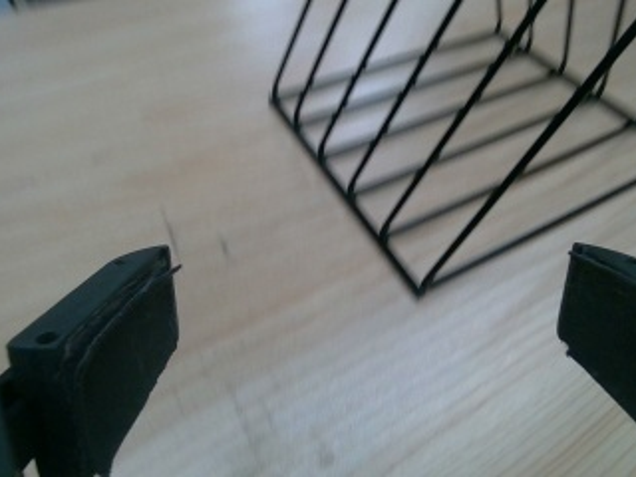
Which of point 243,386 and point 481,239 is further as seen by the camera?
point 481,239

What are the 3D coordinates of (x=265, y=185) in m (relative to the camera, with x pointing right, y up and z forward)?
(-0.028, 0.028, 0.230)

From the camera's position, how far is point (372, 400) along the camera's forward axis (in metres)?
0.16

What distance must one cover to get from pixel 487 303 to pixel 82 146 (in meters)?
0.23

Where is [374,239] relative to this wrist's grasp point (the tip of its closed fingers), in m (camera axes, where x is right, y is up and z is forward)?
(0.017, 0.007, 0.096)

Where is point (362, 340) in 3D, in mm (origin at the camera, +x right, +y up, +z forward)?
(18, -42, 178)

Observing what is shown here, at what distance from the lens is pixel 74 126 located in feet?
0.85

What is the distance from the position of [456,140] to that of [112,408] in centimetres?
23.3

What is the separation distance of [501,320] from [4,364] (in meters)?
0.20

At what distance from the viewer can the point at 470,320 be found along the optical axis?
18.3 cm

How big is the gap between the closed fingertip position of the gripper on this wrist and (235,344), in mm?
85

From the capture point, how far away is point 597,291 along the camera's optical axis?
8.1 cm

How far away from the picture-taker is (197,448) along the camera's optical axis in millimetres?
153

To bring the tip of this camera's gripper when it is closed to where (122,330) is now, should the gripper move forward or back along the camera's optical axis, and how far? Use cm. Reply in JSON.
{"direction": "back", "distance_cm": 4.2}

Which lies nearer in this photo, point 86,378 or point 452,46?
point 86,378

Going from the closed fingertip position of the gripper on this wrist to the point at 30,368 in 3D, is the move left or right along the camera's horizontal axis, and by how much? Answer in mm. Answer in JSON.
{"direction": "left", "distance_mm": 49}

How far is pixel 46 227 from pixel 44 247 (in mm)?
12

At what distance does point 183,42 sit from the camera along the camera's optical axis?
316mm

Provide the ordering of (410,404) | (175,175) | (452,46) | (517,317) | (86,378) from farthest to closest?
(452,46) → (175,175) → (517,317) → (410,404) → (86,378)

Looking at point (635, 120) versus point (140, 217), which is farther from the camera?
point (635, 120)

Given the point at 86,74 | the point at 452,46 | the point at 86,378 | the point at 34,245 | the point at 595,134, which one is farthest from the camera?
the point at 452,46

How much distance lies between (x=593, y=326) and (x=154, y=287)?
3.32 inches

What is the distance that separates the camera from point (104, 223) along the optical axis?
0.21m

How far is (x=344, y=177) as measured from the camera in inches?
9.23

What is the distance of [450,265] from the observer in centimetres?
20.0

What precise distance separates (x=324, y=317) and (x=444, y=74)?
201 millimetres

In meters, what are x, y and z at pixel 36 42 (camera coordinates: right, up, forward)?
(-0.205, 0.143, 0.313)
